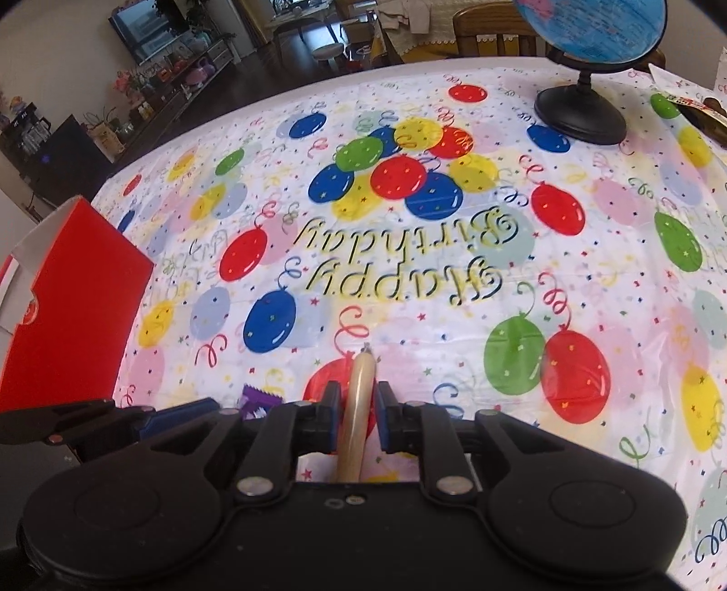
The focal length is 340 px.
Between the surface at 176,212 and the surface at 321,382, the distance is 10.5 inches.
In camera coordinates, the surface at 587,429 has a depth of 5.1 inches.
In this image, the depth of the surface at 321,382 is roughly 7.2 inches.
